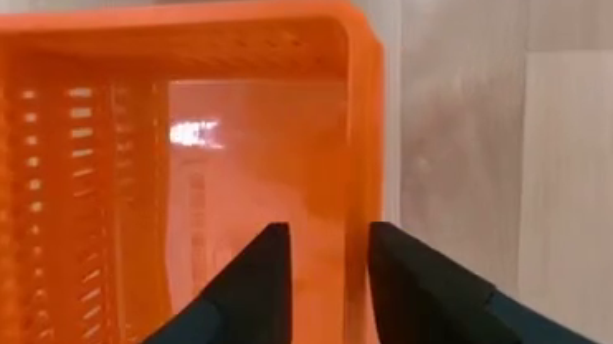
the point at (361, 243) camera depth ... 0.11 meters
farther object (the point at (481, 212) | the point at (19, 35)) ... the point at (481, 212)
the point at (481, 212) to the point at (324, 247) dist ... 0.07 meters
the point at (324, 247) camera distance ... 0.20 meters
